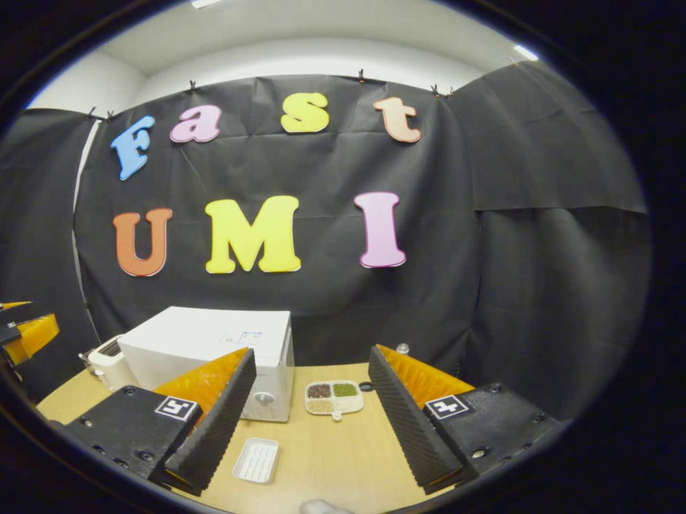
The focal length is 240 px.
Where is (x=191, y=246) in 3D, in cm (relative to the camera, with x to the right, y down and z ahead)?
(-57.4, -4.9, 73.6)

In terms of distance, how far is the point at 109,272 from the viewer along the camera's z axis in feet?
2.093

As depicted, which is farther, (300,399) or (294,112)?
(294,112)

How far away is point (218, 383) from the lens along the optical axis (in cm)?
8.2

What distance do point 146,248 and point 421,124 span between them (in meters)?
1.347

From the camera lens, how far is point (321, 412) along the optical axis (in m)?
0.467

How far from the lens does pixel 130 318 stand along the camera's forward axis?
67.8 centimetres

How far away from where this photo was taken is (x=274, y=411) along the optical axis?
1.283 ft

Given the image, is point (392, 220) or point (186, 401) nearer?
point (186, 401)

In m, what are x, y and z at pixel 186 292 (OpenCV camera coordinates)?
(-0.609, 0.159, 0.741)

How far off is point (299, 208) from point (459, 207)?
0.660 m

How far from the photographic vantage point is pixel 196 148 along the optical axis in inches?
27.08

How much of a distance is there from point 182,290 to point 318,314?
1.823 feet

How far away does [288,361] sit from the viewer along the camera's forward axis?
51.5 centimetres

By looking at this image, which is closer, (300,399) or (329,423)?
(329,423)

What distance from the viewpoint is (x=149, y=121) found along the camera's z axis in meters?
0.587

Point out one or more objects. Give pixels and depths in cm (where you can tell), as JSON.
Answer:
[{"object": "microwave", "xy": [216, 342], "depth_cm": 41.9}, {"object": "table", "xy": [336, 456]}, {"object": "white appliance", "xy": [109, 364]}, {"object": "small white ribbed tray", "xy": [256, 460]}]

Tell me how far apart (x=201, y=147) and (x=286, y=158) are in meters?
0.365
